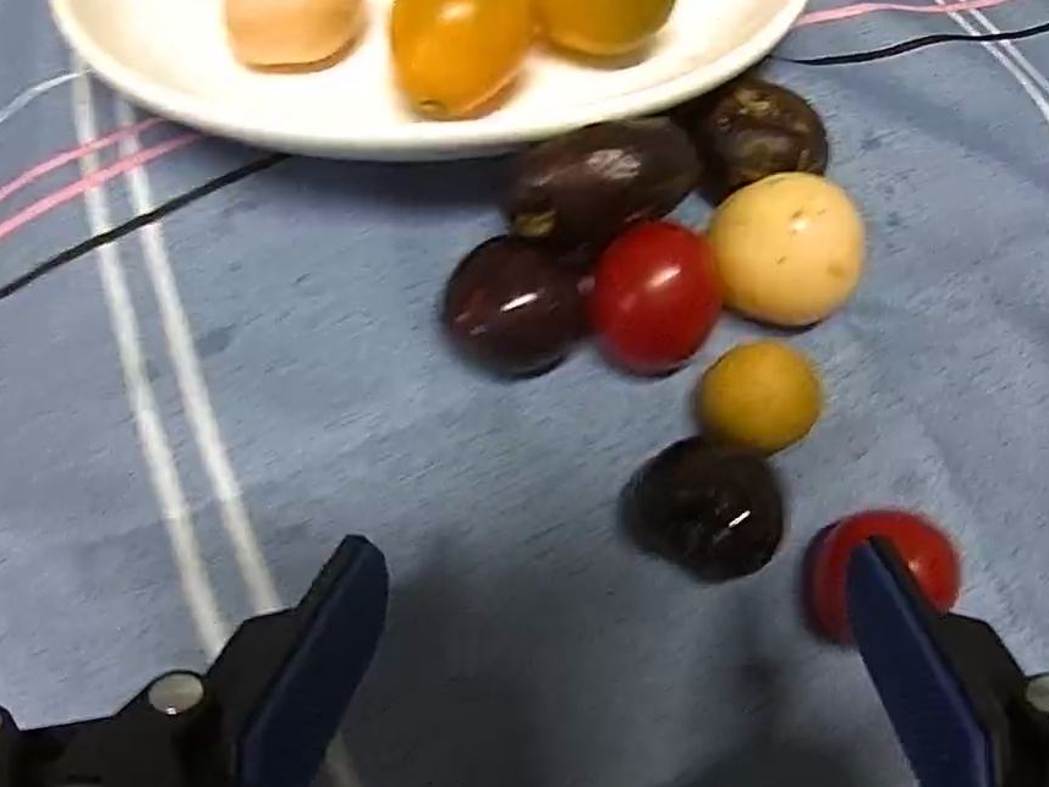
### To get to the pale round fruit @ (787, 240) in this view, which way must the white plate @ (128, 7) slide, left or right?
right

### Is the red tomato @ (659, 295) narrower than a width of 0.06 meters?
yes

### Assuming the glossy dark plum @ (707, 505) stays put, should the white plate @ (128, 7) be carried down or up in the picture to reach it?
down

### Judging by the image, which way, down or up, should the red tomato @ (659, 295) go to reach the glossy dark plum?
down

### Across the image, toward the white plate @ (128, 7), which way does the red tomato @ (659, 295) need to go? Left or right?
left

